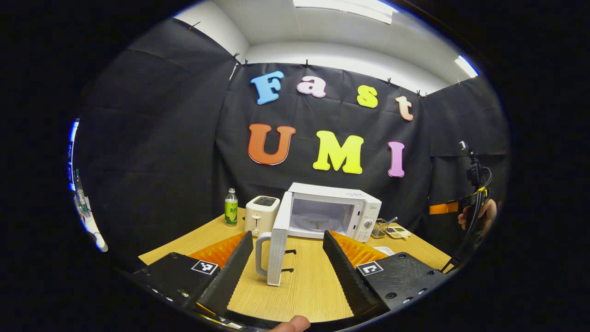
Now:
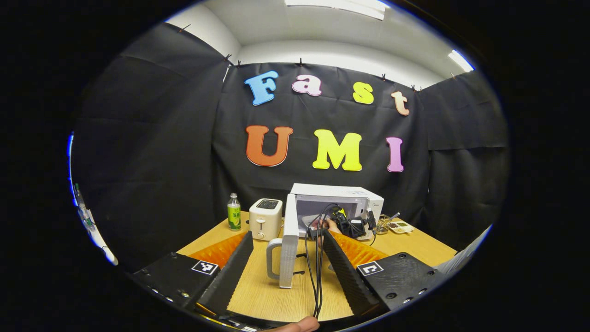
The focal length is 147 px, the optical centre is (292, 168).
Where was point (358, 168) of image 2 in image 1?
[359, 171]
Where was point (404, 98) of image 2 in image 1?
[409, 103]
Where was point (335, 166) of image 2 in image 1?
[336, 168]
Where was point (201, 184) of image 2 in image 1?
[201, 178]
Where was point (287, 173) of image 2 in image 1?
[287, 172]
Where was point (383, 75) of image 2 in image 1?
[389, 80]
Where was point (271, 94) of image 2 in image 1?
[276, 94]
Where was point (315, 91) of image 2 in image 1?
[319, 93]
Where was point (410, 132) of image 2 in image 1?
[412, 137]
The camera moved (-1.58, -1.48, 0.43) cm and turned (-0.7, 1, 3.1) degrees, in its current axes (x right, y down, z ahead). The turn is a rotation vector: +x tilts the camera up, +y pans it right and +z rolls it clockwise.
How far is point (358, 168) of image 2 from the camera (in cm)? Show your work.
Match in image 1: (359, 171)
Lens distortion: small
Corrected for the turn = (359, 171) rotated by (0.7, -1, -3.1) degrees = (356, 166)
Parallax in x = 356 - 358 = -2 px, too small to triangulate
Estimated depth ≈ 91.2 cm
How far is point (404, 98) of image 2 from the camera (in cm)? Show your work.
Match in image 1: (409, 103)
Lens distortion: too large to triangulate
Estimated depth ≈ 86.1 cm
